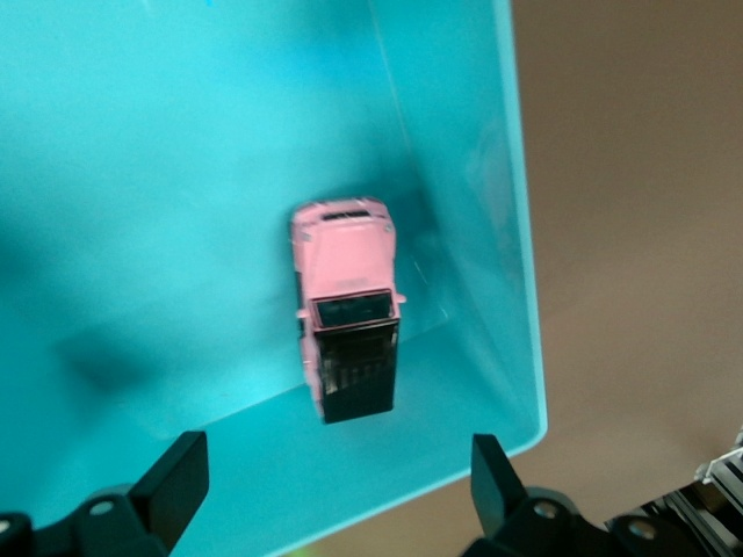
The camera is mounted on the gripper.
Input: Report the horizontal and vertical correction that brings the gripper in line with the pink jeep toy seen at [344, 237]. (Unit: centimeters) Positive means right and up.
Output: -0.2, 7.4
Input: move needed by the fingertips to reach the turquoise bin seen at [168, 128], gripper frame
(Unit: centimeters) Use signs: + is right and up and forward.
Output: -7.7, 12.1, 4.2
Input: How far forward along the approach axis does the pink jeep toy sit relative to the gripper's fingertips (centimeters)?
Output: 4.8
